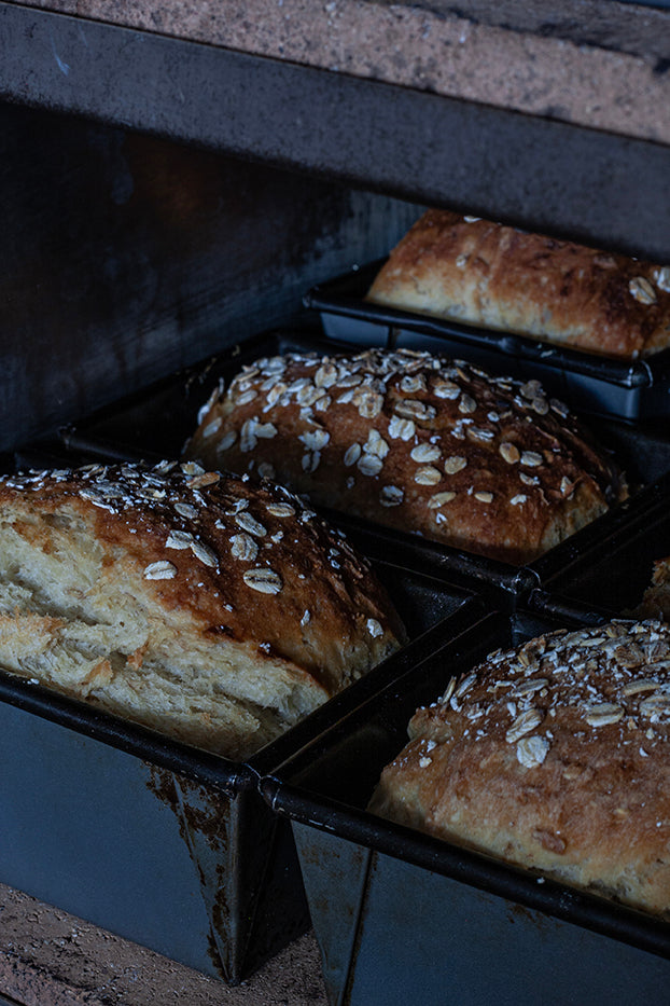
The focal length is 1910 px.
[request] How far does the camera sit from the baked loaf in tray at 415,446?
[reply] 84.8 cm
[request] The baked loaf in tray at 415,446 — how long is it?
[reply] 19.0 cm
